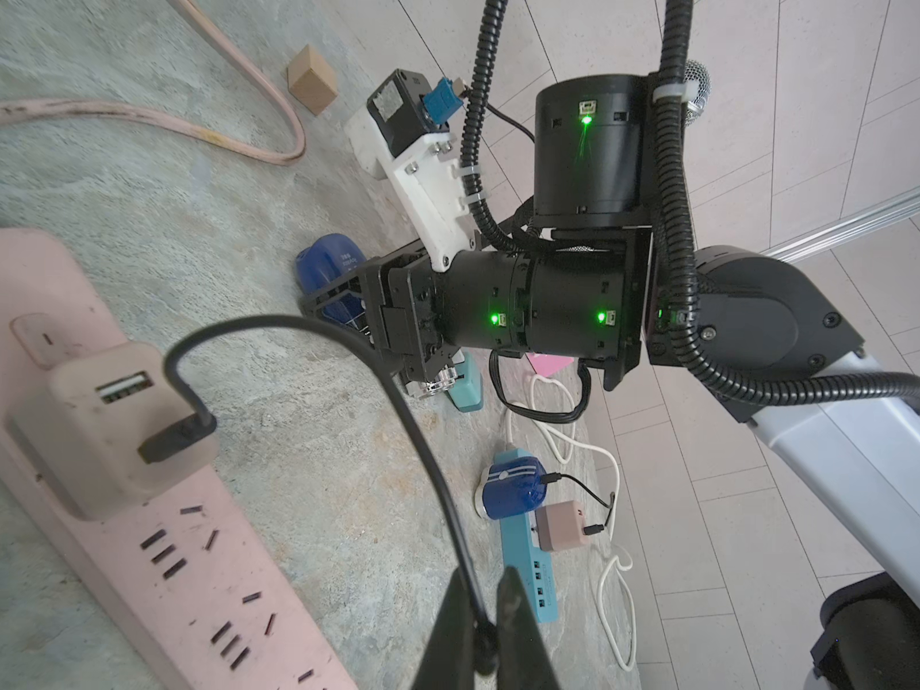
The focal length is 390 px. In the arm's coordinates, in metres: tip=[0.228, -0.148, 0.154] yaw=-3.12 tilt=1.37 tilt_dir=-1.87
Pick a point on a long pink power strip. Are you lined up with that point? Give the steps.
Long pink power strip: at (177, 568)
Going straight down, the gripper lands at: (192, 634)
Error right in the image ~ -0.016 m
Error up in the image ~ 0.018 m
Image right, in the arm's axes = (cos(yaw), sin(yaw)) = (cos(-3.12), sin(-3.12)) = (-1.000, -0.022)
Image up, in the arm's axes = (-sin(yaw), cos(yaw)) = (0.022, -1.000)
Move = error right * image right + error up * image up = -0.016 * (-1.000, -0.022) + 0.018 * (0.022, -1.000) = (0.016, -0.018) m
New position = tip + move = (0.228, -0.148) + (0.016, -0.018) = (0.244, -0.166) m
Distance to move = sqrt(0.016**2 + (-0.018)**2) = 0.024 m
Lined up (within 0.02 m)? 0.024 >= 0.02, so no
